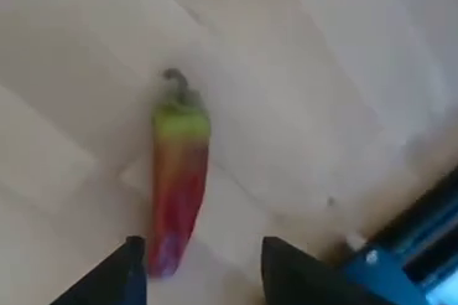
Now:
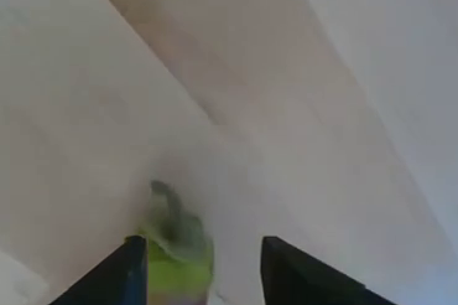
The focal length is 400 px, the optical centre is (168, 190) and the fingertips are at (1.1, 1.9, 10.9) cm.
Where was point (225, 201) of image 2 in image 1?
[216, 82]
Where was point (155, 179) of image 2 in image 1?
[166, 68]
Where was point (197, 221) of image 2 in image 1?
[199, 95]
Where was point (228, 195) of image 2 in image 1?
[217, 77]
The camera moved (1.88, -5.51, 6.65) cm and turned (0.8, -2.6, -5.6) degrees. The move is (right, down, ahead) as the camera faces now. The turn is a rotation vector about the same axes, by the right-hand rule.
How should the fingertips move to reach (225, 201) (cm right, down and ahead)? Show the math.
In image 1: (216, 82)
Lens distortion: small
Corrected for the turn = (216, 82) rotated by (-0.8, 2.6, 5.6) degrees = (244, 93)
Shift in y = 93 − 201 = -108 px
Pixels from centre = 93 − 190 = -97 px
Depth = (focal length × move down − pixels from centre × move ahead) ÷ shift = (400 × (-5.51) − (-97) × 6.65) ÷ (-108) = (-2204 − (-645.05)) ÷ (-108) = -1558.95 ÷ (-108) = 14.4 cm
Right of the camera = (x − centre x) × depth ÷ focal length = (225 − 168) × 14.4 ÷ 400 = 2.1 cm
Down from the camera = (y − centre y) × depth ÷ focal length = (201 − 190) × 14.4 ÷ 400 = 0.4 cm
From the fingertips = (right, down, depth) − fingertips = (2.1, 0.4, 14.4) − (1.1, 1.9, 10.9) = (1.0, -1.5, 3.5) cm
Between the fingers? no
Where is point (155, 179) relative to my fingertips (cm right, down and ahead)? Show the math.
In image 1: (166, 68)
Lens distortion: small
Corrected for the turn = (166, 68) rotated by (-0.8, 2.6, 5.6) degrees = (196, 75)
Shift in y = 75 − 179 = -104 px
Pixels from centre = 75 − 190 = -115 px
Depth = (focal length × move down − pixels from centre × move ahead) ÷ shift = (400 × (-5.51) − (-115) × 6.65) ÷ (-104) = (-2204 − (-764.75)) ÷ (-104) = -1439.25 ÷ (-104) = 13.8 cm
Right of the camera = (x − centre x) × depth ÷ focal length = (155 − 168) × 13.8 ÷ 400 = -0.4 cm
Down from the camera = (y − centre y) × depth ÷ focal length = (179 − 190) × 13.8 ÷ 400 = -0.4 cm
From the fingertips = (right, down, depth) − fingertips = (-0.4, -0.4, 13.8) − (1.1, 1.9, 10.9) = (-1.5, -2.3, 2.9) cm
Between the fingers? no
